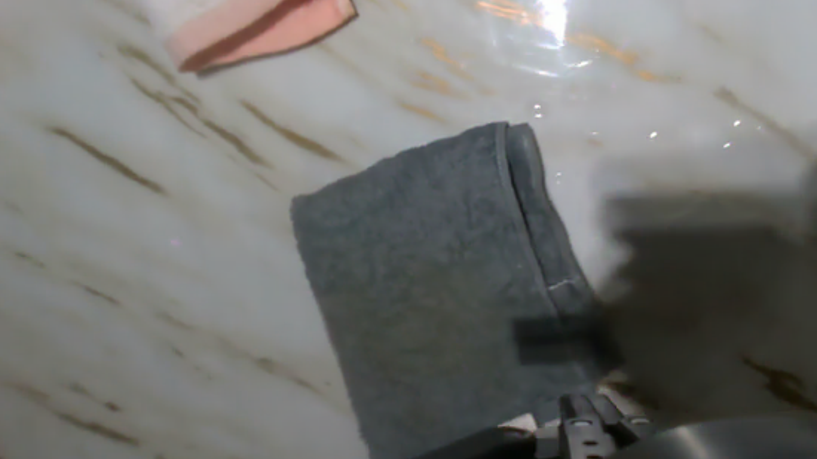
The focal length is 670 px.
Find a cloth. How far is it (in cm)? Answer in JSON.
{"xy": [440, 262], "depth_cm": 39.5}
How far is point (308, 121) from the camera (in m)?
0.43
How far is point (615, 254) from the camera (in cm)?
41.9
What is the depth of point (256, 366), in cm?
47.7
